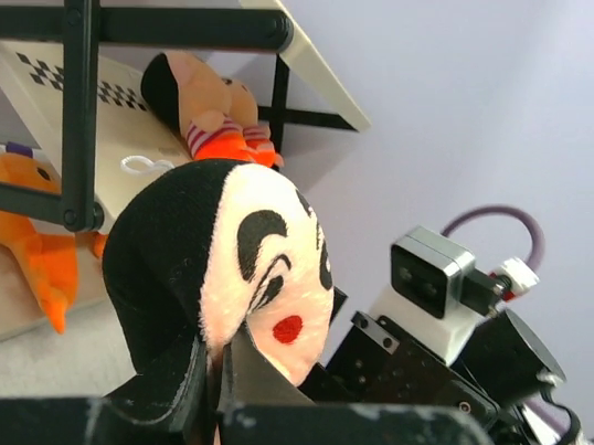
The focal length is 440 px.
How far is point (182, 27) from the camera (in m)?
0.295
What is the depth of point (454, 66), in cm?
67.8
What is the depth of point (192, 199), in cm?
12.8
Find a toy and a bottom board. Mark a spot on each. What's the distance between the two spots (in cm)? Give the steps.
Toy: at (182, 88), depth: about 53.0 cm
Bottom board: at (9, 311), depth: about 47.6 cm
Difference in the image plane: about 32.5 cm
Depth difference = 53.0 - 47.6 = 5.4 cm
Total distance = sqrt(difference in the image plane^2 + depth difference^2) = sqrt(32.5^2 + 5.4^2) = 32.9 cm
